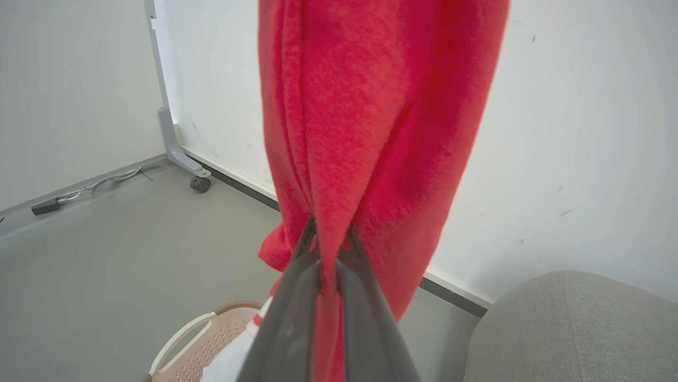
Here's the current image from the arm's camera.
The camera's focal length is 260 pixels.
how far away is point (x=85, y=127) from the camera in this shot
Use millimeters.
I'd estimate 694 millimeters.
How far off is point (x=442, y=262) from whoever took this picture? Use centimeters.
Roughly 64.2 centimeters from the viewpoint.
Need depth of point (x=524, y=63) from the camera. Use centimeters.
The depth is 39.5 centimeters.
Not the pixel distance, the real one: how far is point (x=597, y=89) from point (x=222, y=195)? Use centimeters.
About 98.7 centimeters apart.
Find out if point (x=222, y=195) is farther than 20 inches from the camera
Yes
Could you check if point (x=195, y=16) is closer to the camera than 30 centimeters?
No
